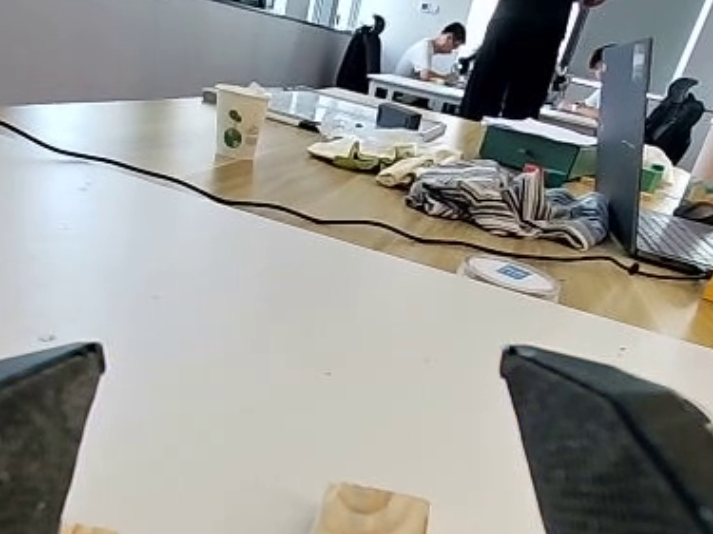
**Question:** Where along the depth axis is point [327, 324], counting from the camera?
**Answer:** 34.2 cm

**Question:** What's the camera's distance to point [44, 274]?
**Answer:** 31.5 cm

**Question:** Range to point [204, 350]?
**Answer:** 28.4 cm

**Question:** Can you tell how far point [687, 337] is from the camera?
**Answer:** 50.3 cm

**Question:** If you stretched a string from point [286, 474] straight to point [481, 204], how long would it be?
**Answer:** 53.3 cm

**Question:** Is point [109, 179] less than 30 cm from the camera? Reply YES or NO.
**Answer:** NO

